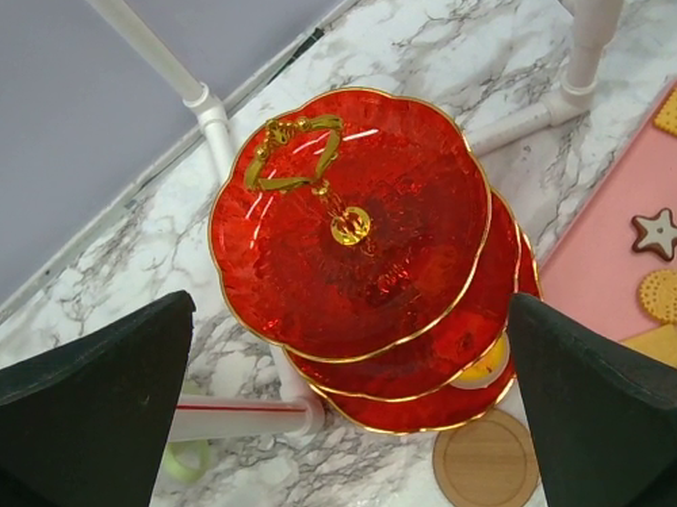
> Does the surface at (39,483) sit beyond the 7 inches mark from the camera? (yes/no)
No
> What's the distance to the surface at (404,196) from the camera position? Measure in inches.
11.9 inches
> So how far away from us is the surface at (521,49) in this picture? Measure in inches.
22.1 inches
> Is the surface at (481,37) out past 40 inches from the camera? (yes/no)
No
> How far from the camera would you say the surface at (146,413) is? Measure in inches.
4.9 inches
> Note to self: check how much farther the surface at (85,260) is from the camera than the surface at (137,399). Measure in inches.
21.0 inches
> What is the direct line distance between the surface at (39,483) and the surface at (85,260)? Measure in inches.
24.4 inches
